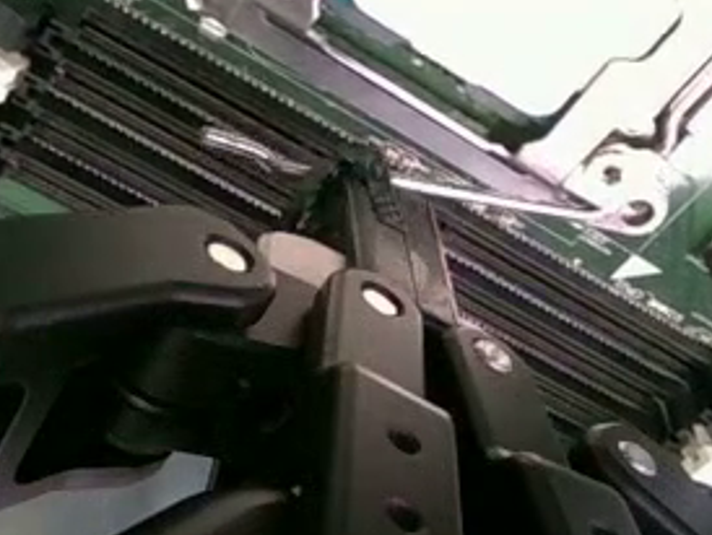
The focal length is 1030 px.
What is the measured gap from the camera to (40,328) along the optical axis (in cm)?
9.1

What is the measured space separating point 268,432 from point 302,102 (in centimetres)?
7.3

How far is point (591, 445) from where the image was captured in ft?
0.406

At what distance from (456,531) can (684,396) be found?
0.128 m

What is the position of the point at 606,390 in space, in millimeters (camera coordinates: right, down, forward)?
(49, 25, 207)

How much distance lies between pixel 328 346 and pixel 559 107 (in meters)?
0.074

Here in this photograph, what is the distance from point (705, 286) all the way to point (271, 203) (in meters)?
0.082

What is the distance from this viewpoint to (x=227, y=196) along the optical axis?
183 mm

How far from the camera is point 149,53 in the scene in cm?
16.5

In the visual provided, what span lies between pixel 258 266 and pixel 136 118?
6.5 cm

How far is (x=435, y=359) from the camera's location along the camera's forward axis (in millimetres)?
128

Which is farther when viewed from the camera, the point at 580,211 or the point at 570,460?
the point at 580,211

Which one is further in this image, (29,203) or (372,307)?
(29,203)

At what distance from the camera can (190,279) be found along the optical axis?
0.107m

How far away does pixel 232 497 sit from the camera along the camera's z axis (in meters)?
0.089

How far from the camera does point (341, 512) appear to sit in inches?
3.20

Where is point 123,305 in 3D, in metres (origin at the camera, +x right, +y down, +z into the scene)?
(-0.023, 0.004, 0.100)

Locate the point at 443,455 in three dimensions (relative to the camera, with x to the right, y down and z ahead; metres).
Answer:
(0.008, 0.018, 0.097)

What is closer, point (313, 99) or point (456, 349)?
point (456, 349)

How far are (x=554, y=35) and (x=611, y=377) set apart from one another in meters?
0.077

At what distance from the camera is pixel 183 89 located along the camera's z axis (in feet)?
0.556
